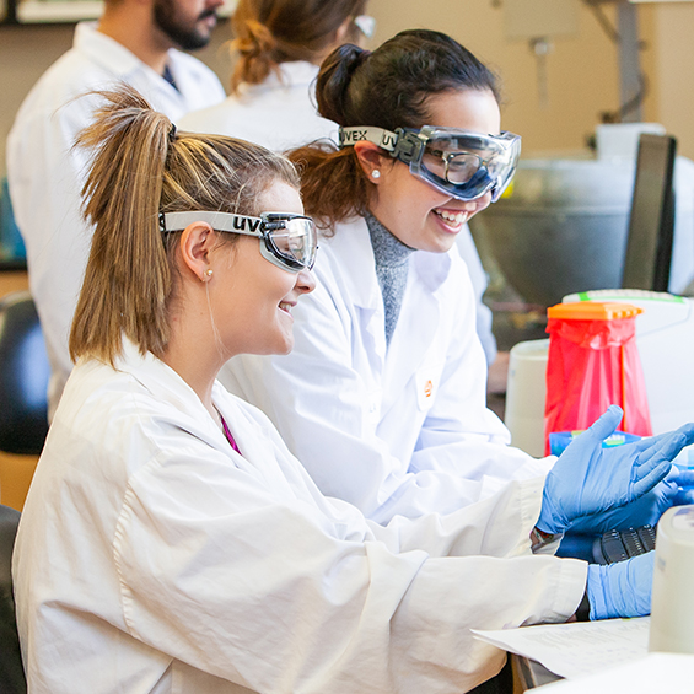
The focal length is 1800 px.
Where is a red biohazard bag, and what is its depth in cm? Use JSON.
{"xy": [593, 369], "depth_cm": 239.5}
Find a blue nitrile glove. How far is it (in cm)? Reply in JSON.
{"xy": [606, 472], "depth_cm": 202.7}
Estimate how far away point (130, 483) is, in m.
1.854
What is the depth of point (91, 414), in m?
1.921
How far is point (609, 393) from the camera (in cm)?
240.1
